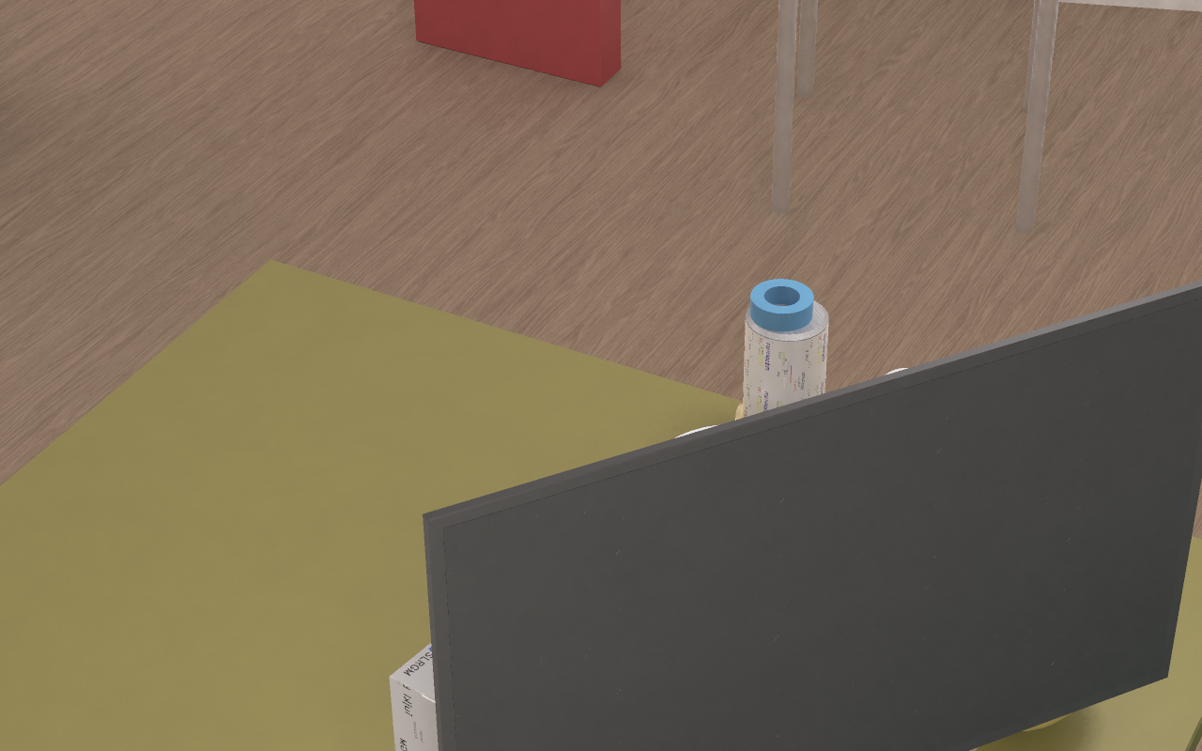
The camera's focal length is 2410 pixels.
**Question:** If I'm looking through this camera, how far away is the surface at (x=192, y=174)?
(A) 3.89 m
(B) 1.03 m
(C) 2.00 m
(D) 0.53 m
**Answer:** A

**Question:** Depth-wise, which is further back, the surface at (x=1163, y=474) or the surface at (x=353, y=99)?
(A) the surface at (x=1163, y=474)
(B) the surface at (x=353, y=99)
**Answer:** B

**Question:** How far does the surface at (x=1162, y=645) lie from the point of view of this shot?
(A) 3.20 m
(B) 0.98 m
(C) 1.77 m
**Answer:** C

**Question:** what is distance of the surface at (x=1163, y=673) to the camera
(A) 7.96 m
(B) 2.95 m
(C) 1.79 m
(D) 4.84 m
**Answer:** C

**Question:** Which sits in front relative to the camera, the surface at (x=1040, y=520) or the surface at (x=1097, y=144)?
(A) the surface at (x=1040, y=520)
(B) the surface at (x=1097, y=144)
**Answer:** A

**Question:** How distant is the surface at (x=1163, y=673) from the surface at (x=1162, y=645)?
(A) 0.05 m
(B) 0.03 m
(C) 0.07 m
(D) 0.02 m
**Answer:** B

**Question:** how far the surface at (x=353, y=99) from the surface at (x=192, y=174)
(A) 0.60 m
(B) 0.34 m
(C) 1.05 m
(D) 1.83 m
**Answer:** B

